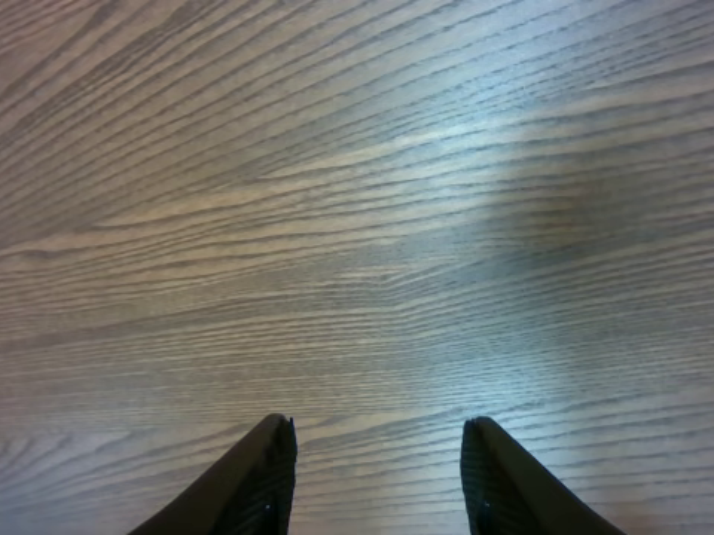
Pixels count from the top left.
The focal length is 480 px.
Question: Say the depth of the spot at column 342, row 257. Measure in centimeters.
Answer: It's about 28.6 cm away.

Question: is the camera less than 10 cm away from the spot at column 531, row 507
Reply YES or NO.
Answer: YES

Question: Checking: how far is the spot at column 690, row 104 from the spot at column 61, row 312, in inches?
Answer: Estimated: 16.7 in.

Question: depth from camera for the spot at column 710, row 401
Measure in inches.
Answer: Its depth is about 9.6 in.

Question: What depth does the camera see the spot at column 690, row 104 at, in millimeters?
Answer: The depth is 207 mm.

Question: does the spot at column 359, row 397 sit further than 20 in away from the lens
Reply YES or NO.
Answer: NO

